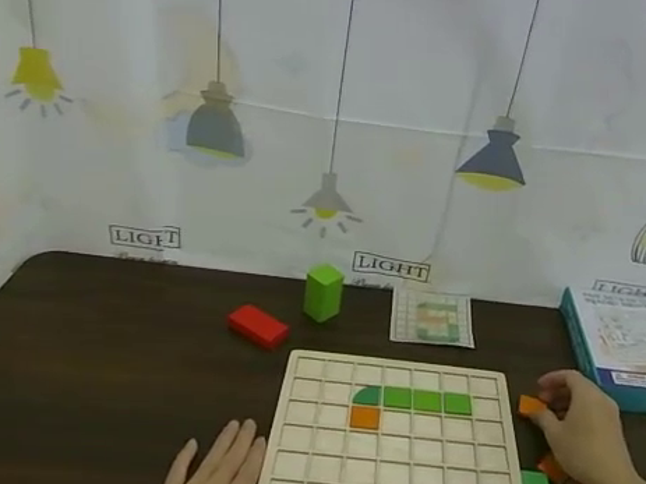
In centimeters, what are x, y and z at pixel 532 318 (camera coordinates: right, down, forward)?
(25.4, 10.4, 83.4)

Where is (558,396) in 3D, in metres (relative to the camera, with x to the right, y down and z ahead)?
(0.229, 0.167, 0.678)

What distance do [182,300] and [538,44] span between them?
20.21 inches

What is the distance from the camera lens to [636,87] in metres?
0.624

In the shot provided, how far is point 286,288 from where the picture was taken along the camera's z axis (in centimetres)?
88.8

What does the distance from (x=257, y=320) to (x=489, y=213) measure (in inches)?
11.18

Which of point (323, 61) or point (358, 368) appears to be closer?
point (323, 61)

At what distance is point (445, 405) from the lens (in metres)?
0.697

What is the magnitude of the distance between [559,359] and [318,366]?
263mm

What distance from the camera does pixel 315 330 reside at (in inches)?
31.48

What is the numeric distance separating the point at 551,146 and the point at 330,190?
9.76 inches

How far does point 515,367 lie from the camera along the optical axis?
748mm

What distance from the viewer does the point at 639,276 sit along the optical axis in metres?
0.794

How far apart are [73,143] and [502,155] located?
0.473 metres

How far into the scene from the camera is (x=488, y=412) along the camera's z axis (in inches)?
27.19

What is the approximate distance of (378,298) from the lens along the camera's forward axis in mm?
852

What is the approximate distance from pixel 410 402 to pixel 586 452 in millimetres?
178

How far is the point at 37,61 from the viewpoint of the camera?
72.7 cm

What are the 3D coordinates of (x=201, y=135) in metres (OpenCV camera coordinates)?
(-0.132, -0.130, 0.760)
